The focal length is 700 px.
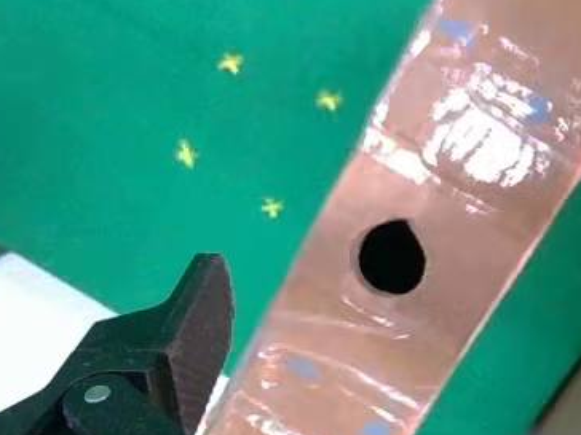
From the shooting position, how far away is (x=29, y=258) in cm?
50.3

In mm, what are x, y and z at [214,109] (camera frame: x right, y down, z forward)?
(-43, -65, 432)

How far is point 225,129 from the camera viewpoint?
1.423 ft

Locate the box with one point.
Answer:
[460, 209]

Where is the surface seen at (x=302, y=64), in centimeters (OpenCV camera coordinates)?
(0.8, -8.8, 40.8)

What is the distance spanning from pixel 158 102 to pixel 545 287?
0.851ft

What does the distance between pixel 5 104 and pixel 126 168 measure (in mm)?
86

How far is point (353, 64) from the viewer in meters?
0.40

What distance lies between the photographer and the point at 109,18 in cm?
43.5

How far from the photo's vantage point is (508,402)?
1.418 feet

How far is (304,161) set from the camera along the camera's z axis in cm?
42.5

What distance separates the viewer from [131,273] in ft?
1.58

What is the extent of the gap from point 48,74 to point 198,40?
10.1cm

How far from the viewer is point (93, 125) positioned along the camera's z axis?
458 mm
